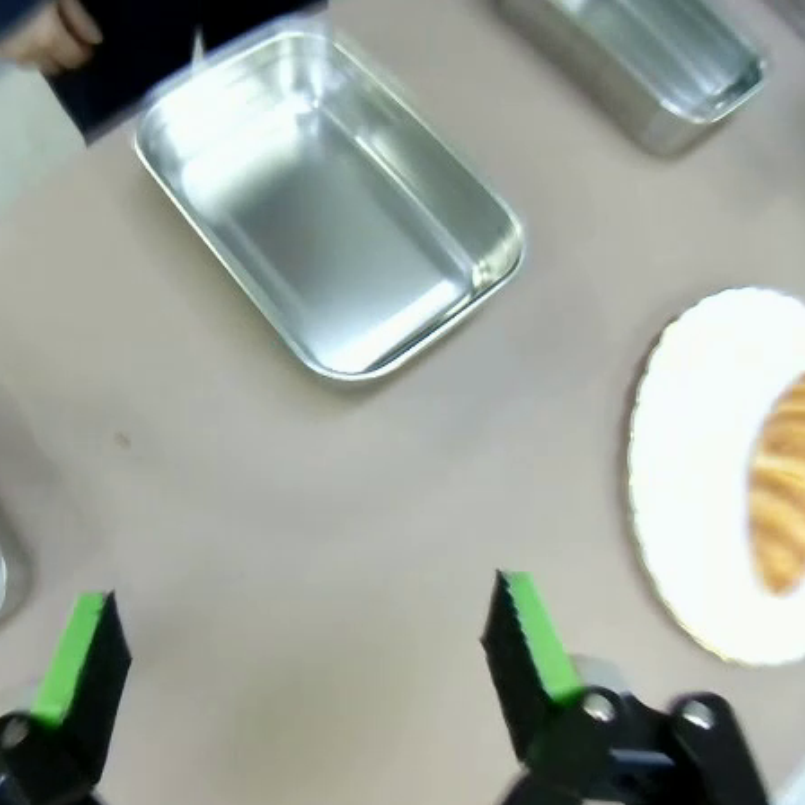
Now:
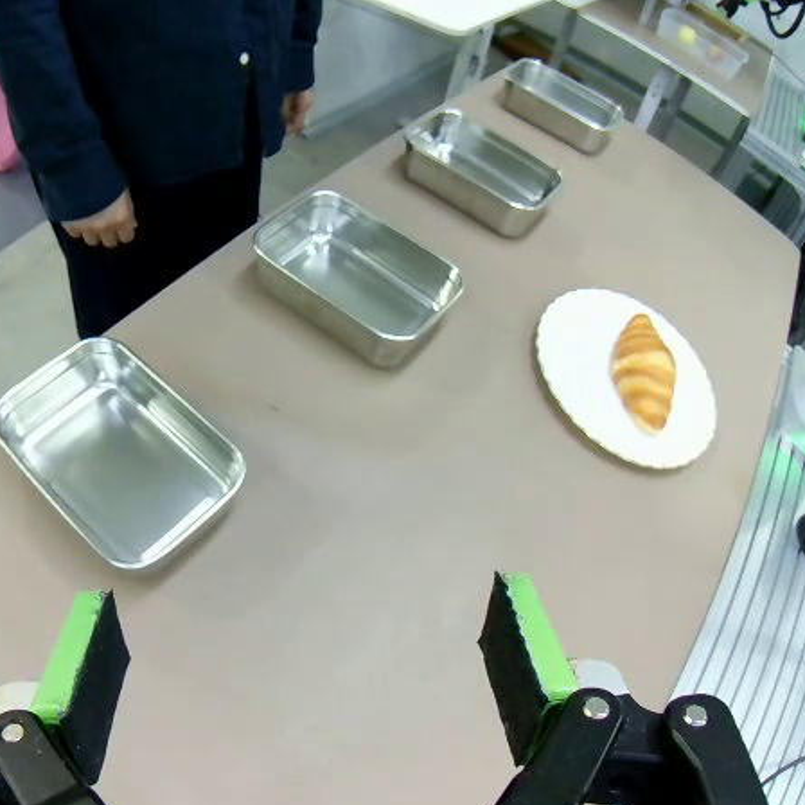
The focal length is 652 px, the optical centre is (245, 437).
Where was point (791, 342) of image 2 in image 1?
out of view
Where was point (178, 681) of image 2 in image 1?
hidden
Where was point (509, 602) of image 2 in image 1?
on the gripper
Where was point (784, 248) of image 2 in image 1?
out of view
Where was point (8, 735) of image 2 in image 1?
on the gripper
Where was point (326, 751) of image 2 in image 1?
out of view
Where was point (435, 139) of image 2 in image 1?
out of view
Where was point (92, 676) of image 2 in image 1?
on the gripper
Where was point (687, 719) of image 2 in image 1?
on the gripper
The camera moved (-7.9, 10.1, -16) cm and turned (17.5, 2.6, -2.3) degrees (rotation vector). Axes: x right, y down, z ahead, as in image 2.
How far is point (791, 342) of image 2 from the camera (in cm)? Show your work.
Same point in image 1: out of view, so can't triangulate
Depth by eye ~ 156.9 cm
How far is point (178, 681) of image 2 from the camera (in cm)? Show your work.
Same point in image 1: hidden, so can't triangulate
Depth by eye ~ 44.1 cm
